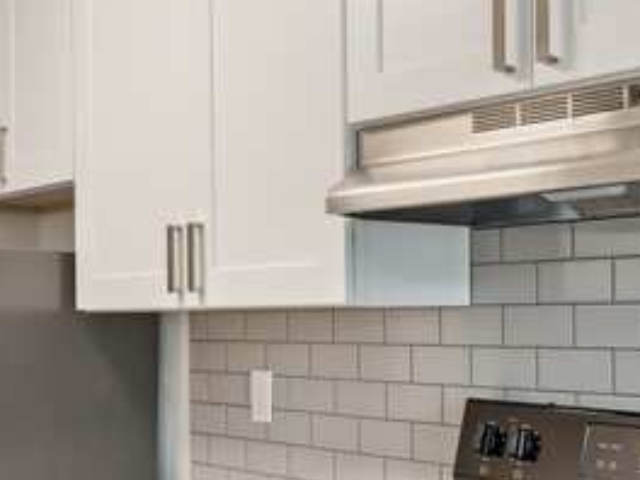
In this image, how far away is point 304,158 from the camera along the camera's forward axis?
1.90m

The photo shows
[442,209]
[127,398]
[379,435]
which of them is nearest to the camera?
[442,209]

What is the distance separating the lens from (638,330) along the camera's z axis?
1772 millimetres

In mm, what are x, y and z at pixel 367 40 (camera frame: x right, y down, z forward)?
(76, -325, 1796)

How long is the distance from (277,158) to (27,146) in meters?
0.96

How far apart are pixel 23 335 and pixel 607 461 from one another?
1.38 meters

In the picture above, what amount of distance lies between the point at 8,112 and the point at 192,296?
0.92 meters

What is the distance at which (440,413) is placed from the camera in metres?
2.08

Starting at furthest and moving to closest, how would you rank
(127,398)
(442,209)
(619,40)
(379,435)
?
(127,398) > (379,435) > (442,209) > (619,40)

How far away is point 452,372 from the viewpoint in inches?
81.2

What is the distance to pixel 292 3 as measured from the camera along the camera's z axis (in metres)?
1.94

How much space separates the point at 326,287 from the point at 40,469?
101cm

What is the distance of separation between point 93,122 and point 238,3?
0.55 meters

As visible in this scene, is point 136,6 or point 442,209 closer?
point 442,209

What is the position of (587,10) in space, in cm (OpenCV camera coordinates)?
(36, -30, 149)

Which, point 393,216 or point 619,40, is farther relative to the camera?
point 393,216

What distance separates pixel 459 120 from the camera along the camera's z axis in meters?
1.65

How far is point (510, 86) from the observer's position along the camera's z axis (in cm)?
157

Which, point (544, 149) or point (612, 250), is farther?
point (612, 250)

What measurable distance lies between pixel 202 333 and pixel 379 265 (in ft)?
2.97

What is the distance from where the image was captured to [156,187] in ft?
7.37

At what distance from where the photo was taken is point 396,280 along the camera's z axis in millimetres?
1917

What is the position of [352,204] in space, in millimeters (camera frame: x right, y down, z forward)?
(51, -54, 1715)
